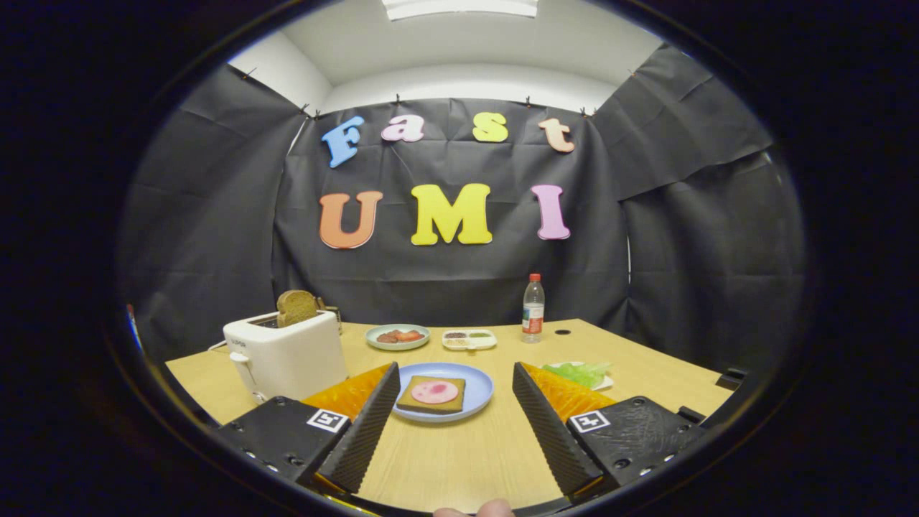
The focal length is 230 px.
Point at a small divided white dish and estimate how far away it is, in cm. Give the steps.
Position in the image: (469, 338)
Opposite edges: (441, 341), (496, 339)
Span in the image = sqrt((496 - 441)^2 + (341 - 339)^2) = 55 px
Real span: about 16.3 cm
Depth = focal length * real span / span in the image = 230 * 16.3 / 55 = 68.2 cm
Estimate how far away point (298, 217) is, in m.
0.874
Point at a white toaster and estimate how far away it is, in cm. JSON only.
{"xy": [286, 355], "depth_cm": 20.6}
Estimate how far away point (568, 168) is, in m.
1.033
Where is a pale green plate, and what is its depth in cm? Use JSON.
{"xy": [397, 337], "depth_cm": 64.1}
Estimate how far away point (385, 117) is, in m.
0.993
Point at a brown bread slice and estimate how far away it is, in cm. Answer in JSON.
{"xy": [296, 307], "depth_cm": 28.4}
